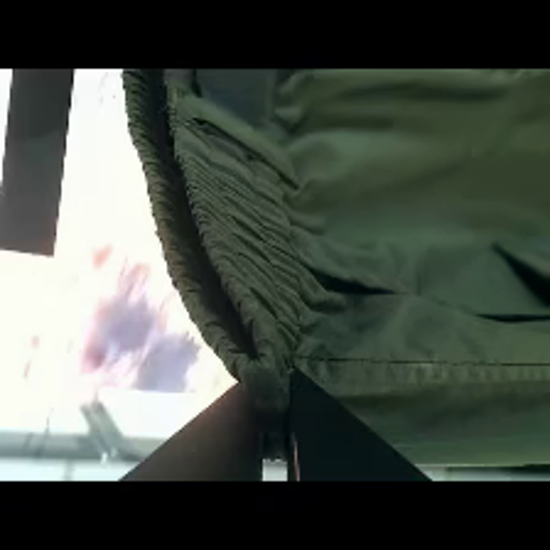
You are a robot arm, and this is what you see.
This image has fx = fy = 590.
how far away is the spot at x=92, y=403 from the spot at x=114, y=222
[A] 91 mm
[B] 321 mm
[C] 170 mm
[D] 603 mm

A

how far away is the spot at x=133, y=175 from the spot at x=15, y=259
[A] 16 mm
[B] 33 mm
[C] 8 mm
[D] 66 mm

D

how far away is the spot at x=45, y=271 from the spot at x=74, y=84
[A] 168 mm
[B] 333 mm
[C] 85 mm

C

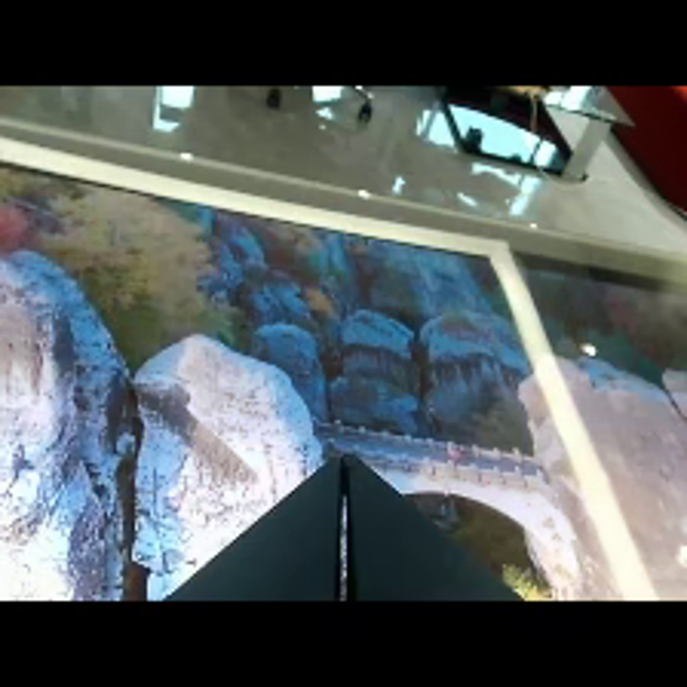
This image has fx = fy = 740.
how far away is the spot at x=670, y=403 from the spot at x=510, y=311
[A] 51 mm
[B] 106 mm
[C] 449 mm
[D] 218 mm

D

how far away is the spot at x=262, y=302 from the spot at x=627, y=544
[A] 119 mm
[B] 230 mm
[C] 444 mm

C

how far away is the spot at x=624, y=446 from the spot at x=645, y=311
[A] 308 mm
[B] 465 mm
[C] 704 mm

A

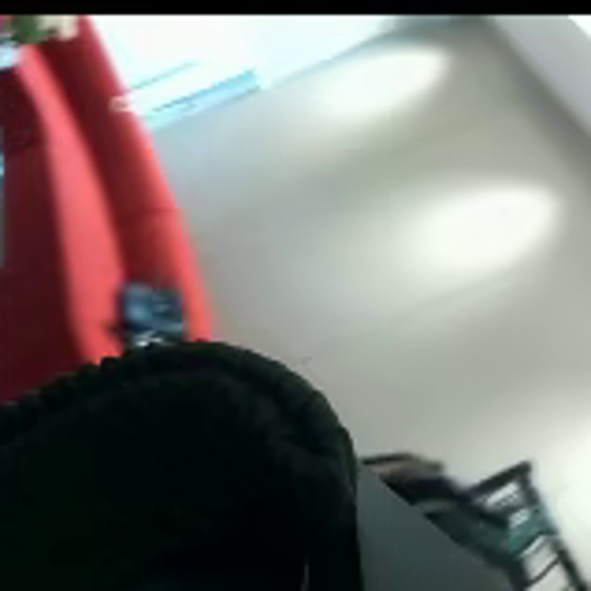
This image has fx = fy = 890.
how far away is the spot at x=154, y=61 from the spot at x=522, y=68
[A] 1758 mm
[B] 987 mm

A

how far away is the spot at x=563, y=429 from the spot at x=555, y=444
[A] 69 mm
[B] 36 mm

A

how far away is the spot at x=172, y=120 from the spot at x=577, y=343
[A] 507 mm
[B] 1354 mm
[C] 2214 mm
[D] 829 mm

C

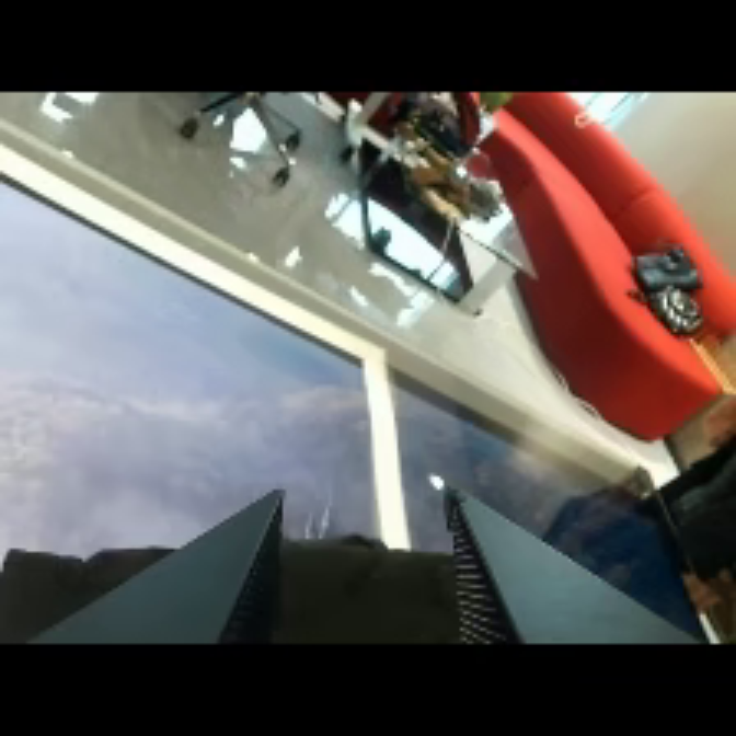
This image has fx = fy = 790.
how far away is the spot at x=586, y=356 from the spot at x=116, y=566
[A] 1381 mm
[B] 691 mm
[C] 2760 mm

C

how far away is the spot at x=195, y=425 from the spot at x=717, y=274
[A] 974 mm
[B] 1739 mm
[C] 546 mm
[D] 3102 mm

D

how far away is the spot at x=606, y=333 from the spot at x=418, y=372
[A] 1074 mm
[B] 2093 mm
[C] 4080 mm

B

